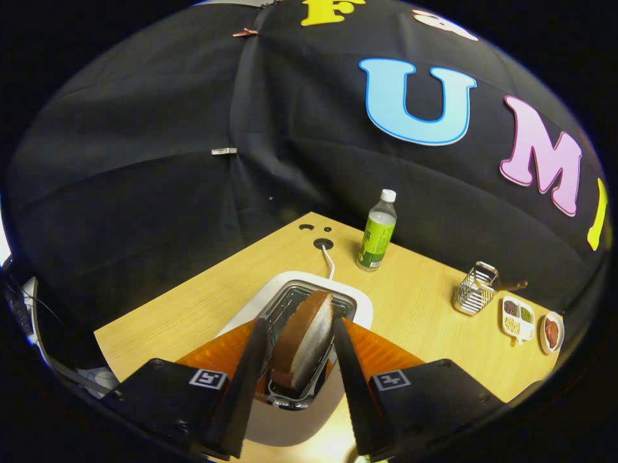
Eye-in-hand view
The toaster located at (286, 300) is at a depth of 212 mm.
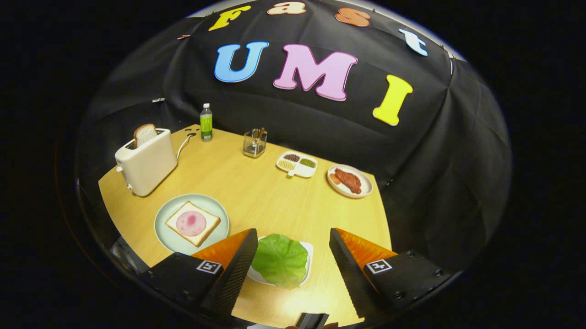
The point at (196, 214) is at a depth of 282 mm.
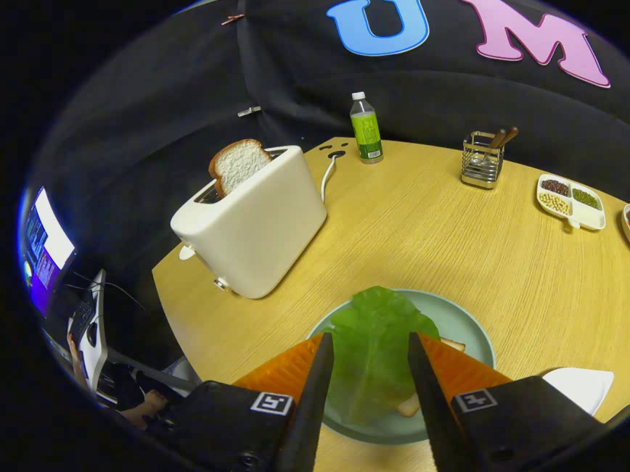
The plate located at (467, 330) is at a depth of 187 mm.
